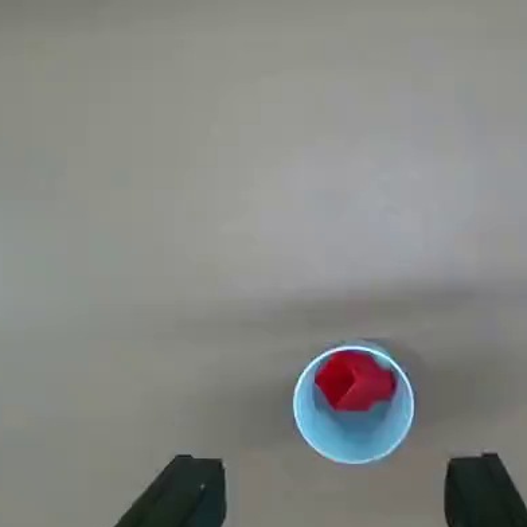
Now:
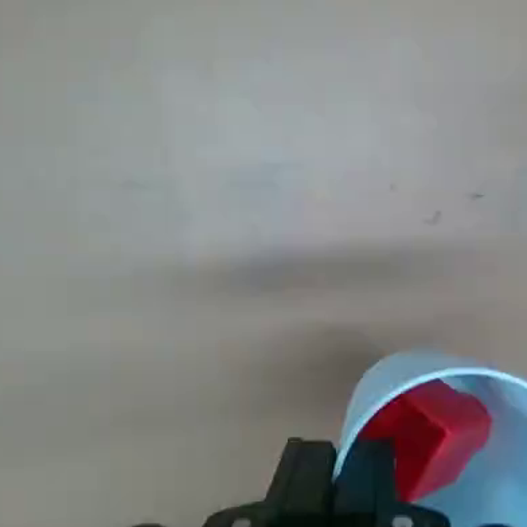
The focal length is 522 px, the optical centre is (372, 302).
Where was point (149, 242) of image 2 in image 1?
[467, 343]
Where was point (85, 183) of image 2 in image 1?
[415, 296]
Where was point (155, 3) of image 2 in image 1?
[475, 146]
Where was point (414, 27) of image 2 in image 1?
out of view
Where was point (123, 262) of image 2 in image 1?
[444, 361]
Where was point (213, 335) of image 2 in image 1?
[519, 422]
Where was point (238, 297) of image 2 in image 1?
out of view
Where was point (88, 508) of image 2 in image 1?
out of view
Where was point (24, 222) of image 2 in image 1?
[365, 331]
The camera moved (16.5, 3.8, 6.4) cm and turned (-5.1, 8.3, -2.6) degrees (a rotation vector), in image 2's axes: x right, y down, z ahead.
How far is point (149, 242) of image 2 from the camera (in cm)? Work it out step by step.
Match in image 1: (467, 343)
Lens distortion: small
Corrected for the turn = (467, 343) rotated by (5.1, -8.3, 2.6) degrees = (389, 299)
Disparity in x = 389 − 149 = 240 px
Pixels from centre = 389 − 372 = 17 px
Depth = (focal length × move right − pixels from centre × move ahead) / disparity = (522 × 16.5 − 17 × 6.4) / 240 = (8613 − 108.8) / 240 = 8504.2 / 240 = 35.4 cm
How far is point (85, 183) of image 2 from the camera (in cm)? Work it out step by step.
Match in image 1: (415, 296)
Lens distortion: small
Corrected for the turn = (415, 296) rotated by (5.1, -8.3, 2.6) degrees = (341, 250)
Disparity in x = 341 − 85 = 256 px
Pixels from centre = 341 − 372 = -31 px
Depth = (focal length × move right − pixels from centre × move ahead) / disparity = (522 × 16.5 − (-31) × 6.4) / 256 = (8613 − (-198.4)) / 256 = 8811.4 / 256 = 34.4 cm
